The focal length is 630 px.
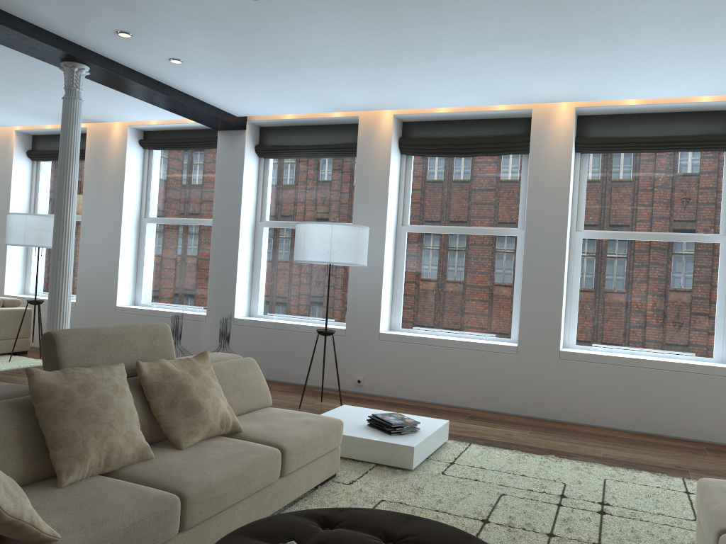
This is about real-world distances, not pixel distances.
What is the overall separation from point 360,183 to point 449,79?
1.76 m

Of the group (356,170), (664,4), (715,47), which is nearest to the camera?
(664,4)

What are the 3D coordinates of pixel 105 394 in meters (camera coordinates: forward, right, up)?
(2.69, -1.10, -0.52)

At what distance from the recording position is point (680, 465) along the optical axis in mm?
4728

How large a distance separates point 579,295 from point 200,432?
435 centimetres

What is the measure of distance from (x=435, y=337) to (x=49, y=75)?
4.57 metres

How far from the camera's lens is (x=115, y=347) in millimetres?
3062

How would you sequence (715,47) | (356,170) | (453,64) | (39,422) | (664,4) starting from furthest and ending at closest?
(356,170)
(453,64)
(715,47)
(664,4)
(39,422)

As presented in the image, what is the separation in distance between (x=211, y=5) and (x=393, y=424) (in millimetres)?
3077

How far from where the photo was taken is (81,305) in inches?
327

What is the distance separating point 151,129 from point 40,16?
366 centimetres

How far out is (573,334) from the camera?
20.5 feet

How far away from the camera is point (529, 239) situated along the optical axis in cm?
612

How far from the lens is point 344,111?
21.9ft

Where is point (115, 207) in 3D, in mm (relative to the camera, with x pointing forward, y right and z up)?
(8114, -3189, 837)

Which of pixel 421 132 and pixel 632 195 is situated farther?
pixel 421 132

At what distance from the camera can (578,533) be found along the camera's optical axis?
3.23 metres

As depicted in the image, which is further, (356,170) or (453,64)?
(356,170)

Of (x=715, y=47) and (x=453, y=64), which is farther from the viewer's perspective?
(x=453, y=64)

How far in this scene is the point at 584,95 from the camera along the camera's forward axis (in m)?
5.61

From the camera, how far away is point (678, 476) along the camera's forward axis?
4.43 m

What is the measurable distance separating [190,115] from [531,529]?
18.0ft

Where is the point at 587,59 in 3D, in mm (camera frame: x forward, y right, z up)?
(4719, 1684, 1594)
